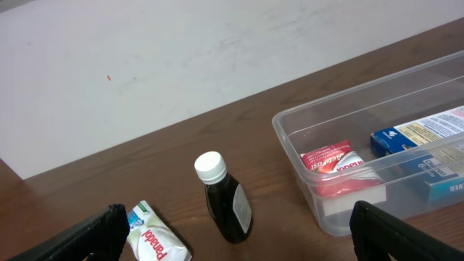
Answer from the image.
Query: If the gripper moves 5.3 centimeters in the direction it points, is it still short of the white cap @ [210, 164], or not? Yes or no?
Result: Yes
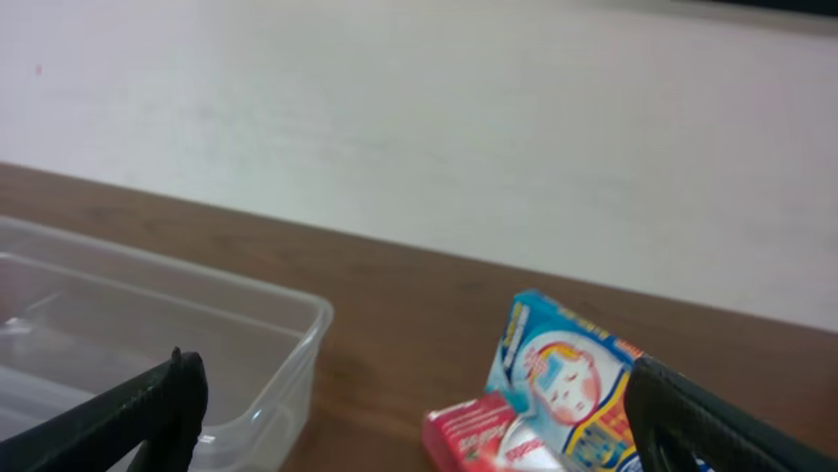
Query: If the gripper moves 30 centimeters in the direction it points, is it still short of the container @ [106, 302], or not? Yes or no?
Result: No
